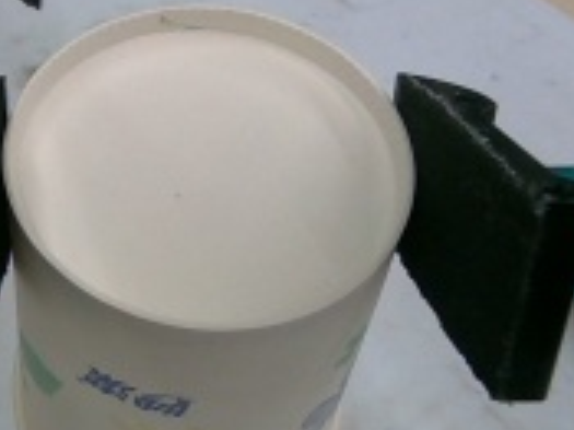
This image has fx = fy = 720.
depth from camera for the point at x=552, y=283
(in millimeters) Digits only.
81
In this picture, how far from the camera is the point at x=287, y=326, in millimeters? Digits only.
83
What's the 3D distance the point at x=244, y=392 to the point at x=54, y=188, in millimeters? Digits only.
35
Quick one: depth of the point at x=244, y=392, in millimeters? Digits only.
92
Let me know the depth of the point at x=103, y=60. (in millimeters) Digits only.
97
